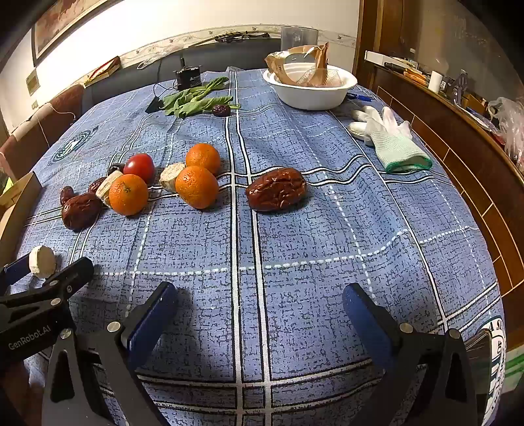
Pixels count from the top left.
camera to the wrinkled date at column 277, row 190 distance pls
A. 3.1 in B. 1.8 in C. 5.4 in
C
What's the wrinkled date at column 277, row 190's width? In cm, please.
2.8 cm.
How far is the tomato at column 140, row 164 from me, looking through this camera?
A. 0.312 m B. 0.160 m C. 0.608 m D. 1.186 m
B
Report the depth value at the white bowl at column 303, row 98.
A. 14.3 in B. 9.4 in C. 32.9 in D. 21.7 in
B
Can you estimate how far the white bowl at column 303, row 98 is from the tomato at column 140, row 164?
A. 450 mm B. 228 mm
B
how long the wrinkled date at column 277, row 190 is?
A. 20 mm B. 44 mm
B
